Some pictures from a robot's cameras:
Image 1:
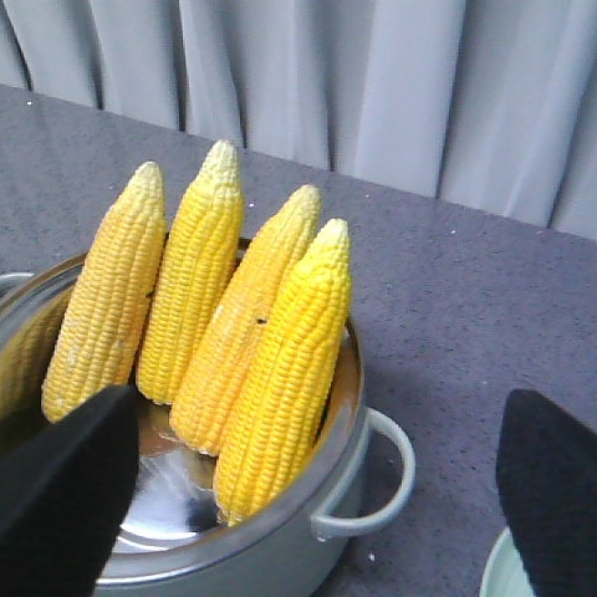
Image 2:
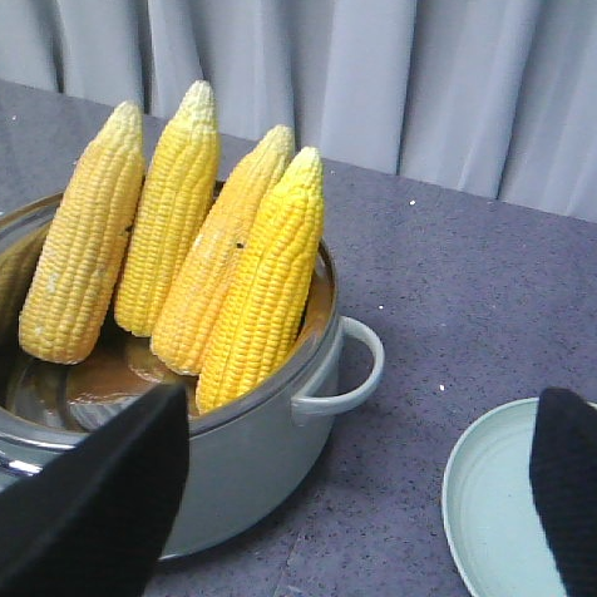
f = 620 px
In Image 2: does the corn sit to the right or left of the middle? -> left
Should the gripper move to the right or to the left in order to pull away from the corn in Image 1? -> right
